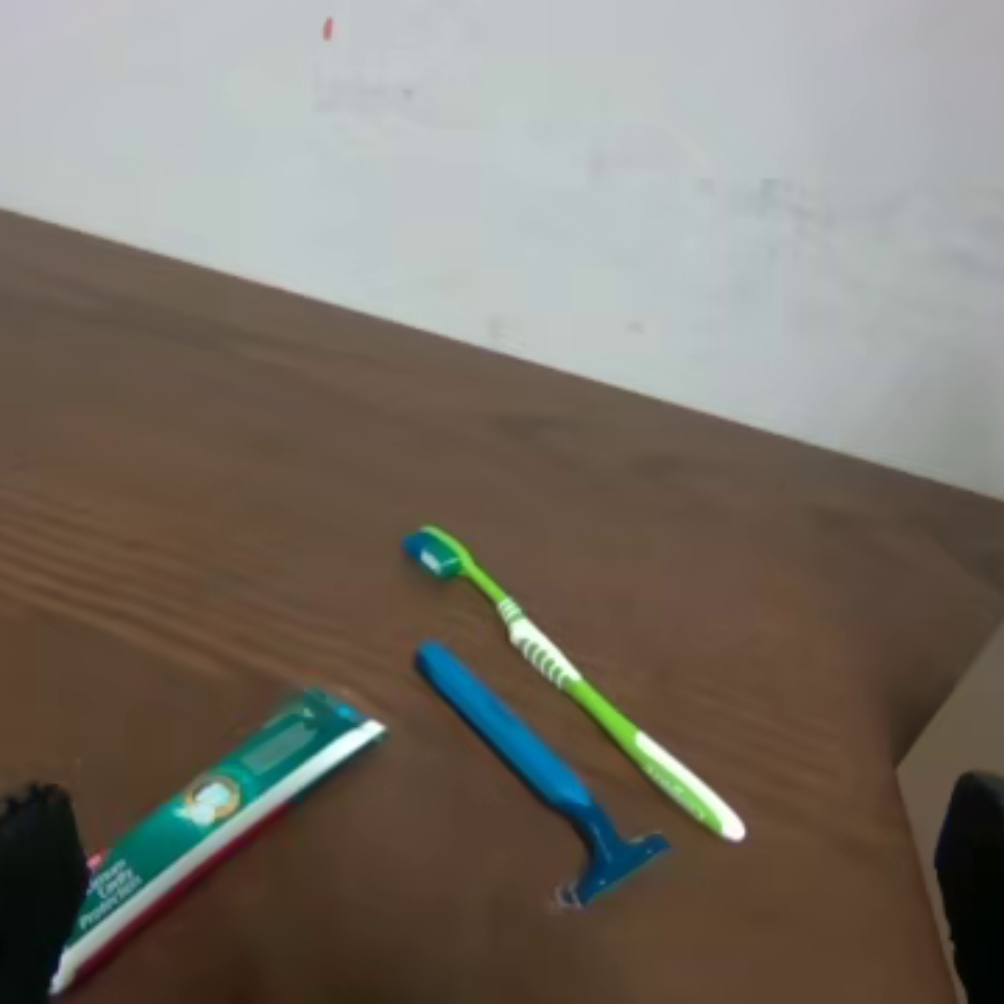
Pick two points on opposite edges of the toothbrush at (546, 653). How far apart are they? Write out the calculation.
Real size ≈ 18.0 cm
Endpoints: (418, 534), (742, 836)
Apparent size = √((742 - 418)² + (836 - 534)²) = 443 px
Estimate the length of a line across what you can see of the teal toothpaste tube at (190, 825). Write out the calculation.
Real size ≈ 2.0 cm
Endpoints: (170, 801), (216, 857)
Apparent size = √((216 - 170)² + (857 - 801)²) = 72 px
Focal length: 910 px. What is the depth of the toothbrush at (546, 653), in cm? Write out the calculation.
Depth = focal length × real size / apparent size = 910 × 18.0 / 443 = 37.0 cm
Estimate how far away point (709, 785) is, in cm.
33.5
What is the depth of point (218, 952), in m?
0.241
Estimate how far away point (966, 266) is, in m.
0.543
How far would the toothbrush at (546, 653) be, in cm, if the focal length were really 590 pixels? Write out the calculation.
Depth = focal length × real size / apparent size = 590 × 18.0 / 443 = 24.0 cm
